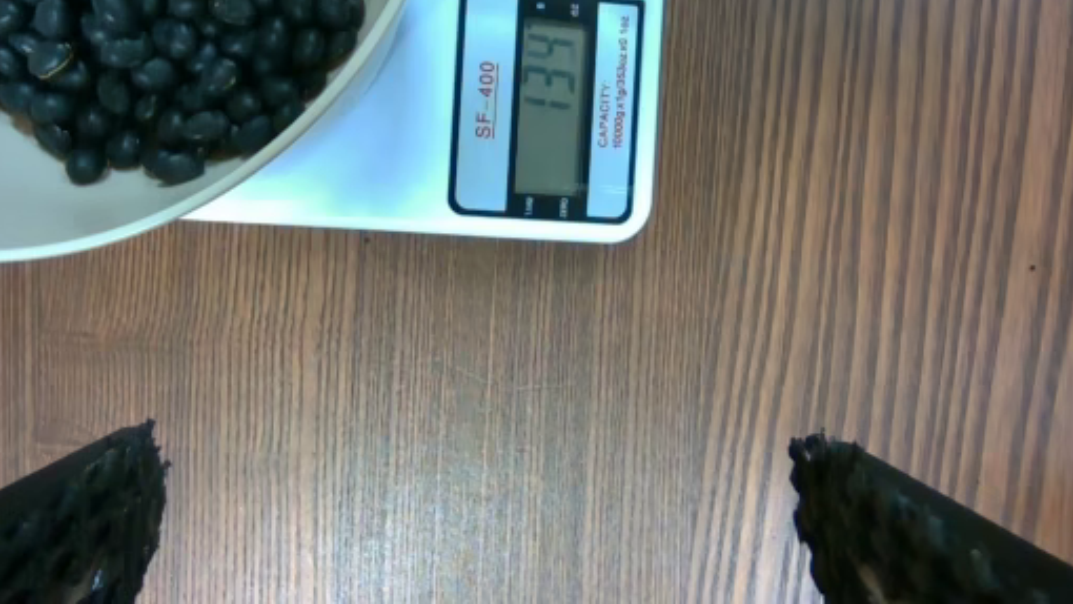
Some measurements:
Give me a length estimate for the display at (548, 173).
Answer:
5.1 cm.
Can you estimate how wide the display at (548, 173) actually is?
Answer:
1.8 cm.
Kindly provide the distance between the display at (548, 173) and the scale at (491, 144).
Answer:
1.9 cm.
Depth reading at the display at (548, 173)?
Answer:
20.3 cm.
